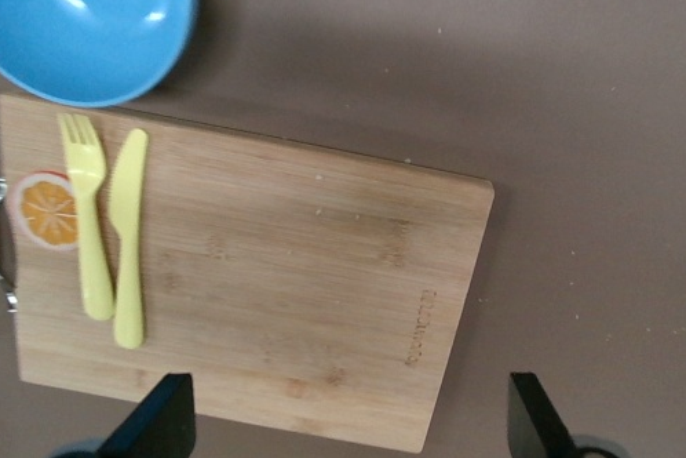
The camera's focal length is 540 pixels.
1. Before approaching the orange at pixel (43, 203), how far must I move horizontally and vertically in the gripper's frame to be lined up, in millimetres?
225 millimetres to the left; 30 millimetres up
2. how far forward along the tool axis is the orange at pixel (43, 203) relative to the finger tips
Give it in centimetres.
approximately 20.2 centimetres
